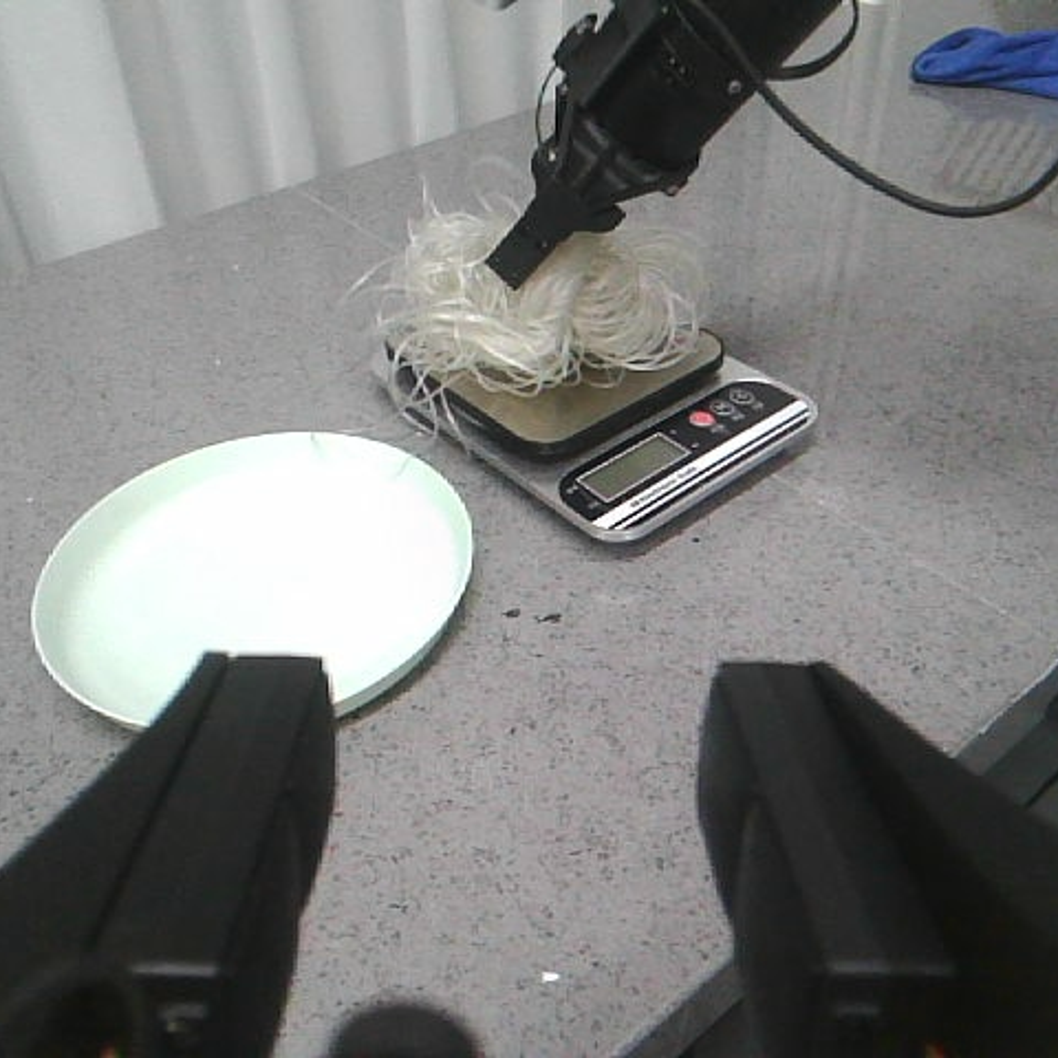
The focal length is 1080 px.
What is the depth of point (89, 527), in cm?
48.5
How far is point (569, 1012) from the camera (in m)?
0.326
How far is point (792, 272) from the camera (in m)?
0.685
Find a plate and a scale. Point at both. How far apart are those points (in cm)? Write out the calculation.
Plate: pixel (322, 545), depth ≈ 48.6 cm
Scale: pixel (620, 457), depth ≈ 50.2 cm
Offset in the image plane ≈ 14.1 cm
Depth offset = 50.2 − 48.6 = 1.6 cm
Distance = √(offset in the image plane² + depth offset²) = √(14.1² + 1.6²) = 14.2 cm
